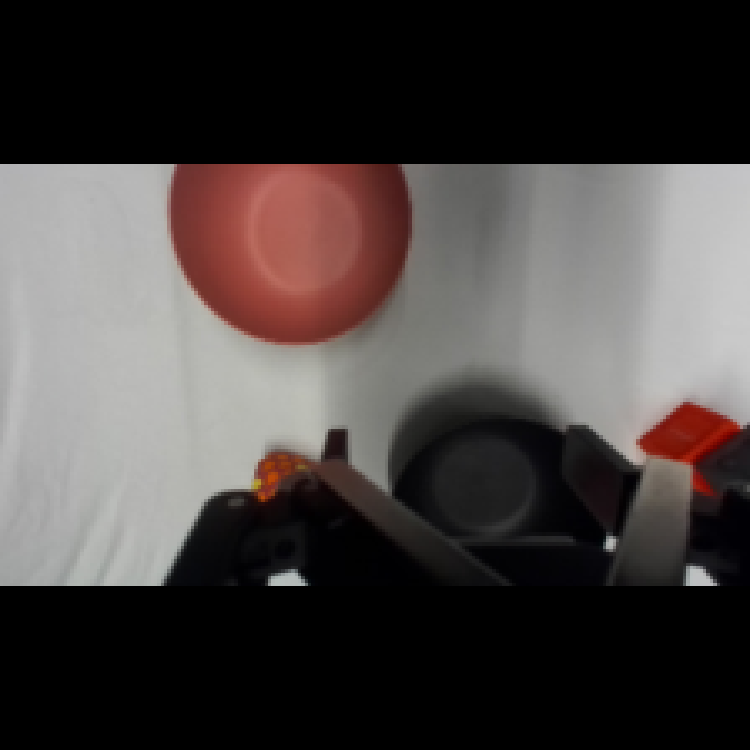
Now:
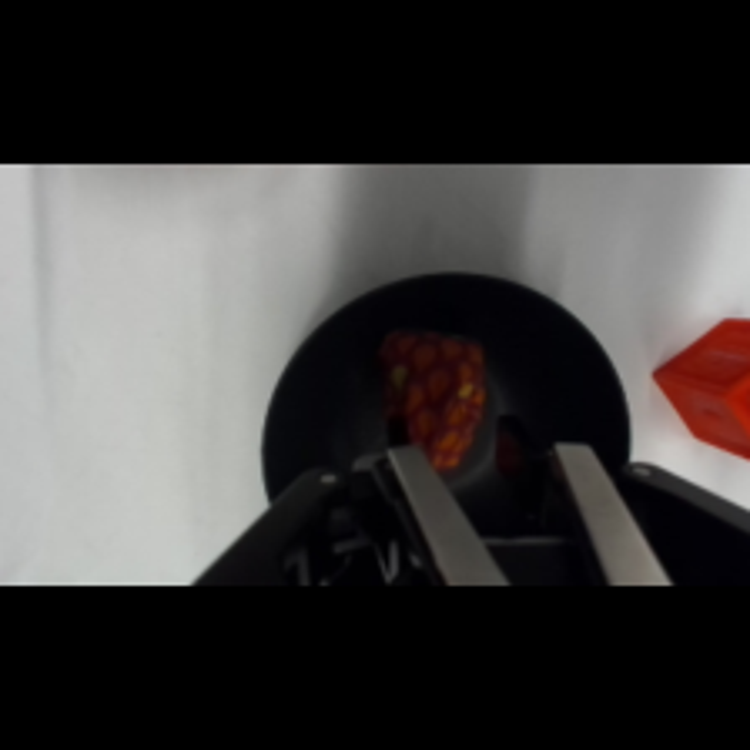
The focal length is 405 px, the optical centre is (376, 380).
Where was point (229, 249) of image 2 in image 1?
[348, 389]
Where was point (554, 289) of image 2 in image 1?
[556, 392]
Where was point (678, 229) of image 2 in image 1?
[639, 347]
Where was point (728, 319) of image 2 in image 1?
[686, 402]
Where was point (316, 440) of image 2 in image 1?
[411, 501]
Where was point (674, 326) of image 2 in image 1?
[645, 408]
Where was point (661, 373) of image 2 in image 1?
[643, 440]
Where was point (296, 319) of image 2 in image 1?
[391, 425]
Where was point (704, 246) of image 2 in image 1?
[660, 355]
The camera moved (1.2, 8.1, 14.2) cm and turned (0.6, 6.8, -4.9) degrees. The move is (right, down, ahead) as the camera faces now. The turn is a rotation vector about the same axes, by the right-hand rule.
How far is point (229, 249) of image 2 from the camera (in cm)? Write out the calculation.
Match in image 1: (348, 389)
Lens distortion: small
Without the rotation = (348, 389) rotated by (-0.6, -6.8, 4.9) degrees = (298, 389)
Parallax in y = 389 - 249 = 140 px
Pixels from centre = 389 - 380 = 9 px
Depth = (focal length * move down - pixels from centre * move ahead) / parallax = (405 * 8.1 - 9 * 14.2) / 140 = (3280.5 - 127.8) / 140 = 3152.7 / 140 = 22.5 cm
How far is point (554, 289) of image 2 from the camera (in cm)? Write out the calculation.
Match in image 1: (556, 392)
Lens distortion: small
Without the rotation = (556, 392) rotated by (-0.6, -6.8, 4.9) degrees = (499, 408)
Parallax in y = 408 - 289 = 119 px
Pixels from centre = 408 - 380 = 28 px
Depth = (focal length * move down - pixels from centre * move ahead) / parallax = (405 * 8.1 - 28 * 14.2) / 119 = (3280.5 - 397.6) / 119 = 2882.9 / 119 = 24.2 cm
